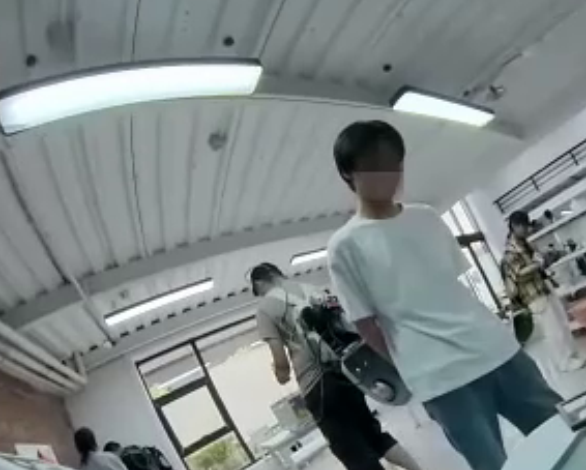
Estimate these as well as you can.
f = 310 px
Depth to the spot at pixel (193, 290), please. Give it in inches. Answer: I'd say 145.2 inches.
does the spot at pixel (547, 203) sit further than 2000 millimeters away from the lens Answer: Yes.
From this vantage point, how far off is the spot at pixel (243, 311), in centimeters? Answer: The spot at pixel (243, 311) sits about 528.2 centimeters away.
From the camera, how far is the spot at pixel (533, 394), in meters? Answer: Its depth is about 0.625 meters.
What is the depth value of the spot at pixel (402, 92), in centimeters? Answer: The spot at pixel (402, 92) sits about 221.6 centimeters away.
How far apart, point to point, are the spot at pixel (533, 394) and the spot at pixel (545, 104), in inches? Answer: I get 158.4 inches.
